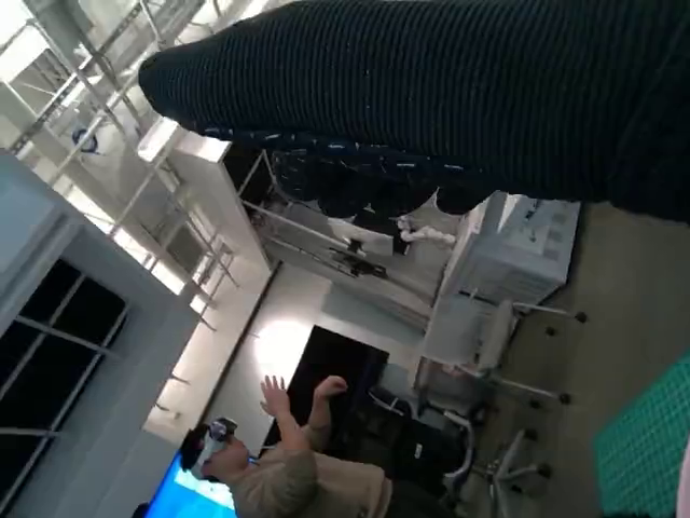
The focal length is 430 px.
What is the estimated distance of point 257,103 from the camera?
0.082 metres

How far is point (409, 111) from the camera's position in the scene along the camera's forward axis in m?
0.072

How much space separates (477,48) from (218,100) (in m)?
0.049

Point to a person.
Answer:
(287,469)

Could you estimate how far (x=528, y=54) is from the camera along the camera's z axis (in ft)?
0.210

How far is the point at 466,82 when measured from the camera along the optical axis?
6.7 centimetres

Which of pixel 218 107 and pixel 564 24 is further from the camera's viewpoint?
pixel 218 107

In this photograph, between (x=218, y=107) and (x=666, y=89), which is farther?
(x=218, y=107)

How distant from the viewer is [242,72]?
0.267 feet

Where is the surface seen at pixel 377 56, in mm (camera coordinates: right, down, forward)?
(6, -33, 72)

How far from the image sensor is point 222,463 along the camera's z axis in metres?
1.382

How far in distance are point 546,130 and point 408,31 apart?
0.090ft

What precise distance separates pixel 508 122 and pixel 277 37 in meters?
0.044

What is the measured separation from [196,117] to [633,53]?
75mm

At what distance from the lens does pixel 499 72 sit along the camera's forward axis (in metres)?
0.065

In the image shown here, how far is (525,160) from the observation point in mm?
68

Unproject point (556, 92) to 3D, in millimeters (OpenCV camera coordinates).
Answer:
(31, -24, 63)
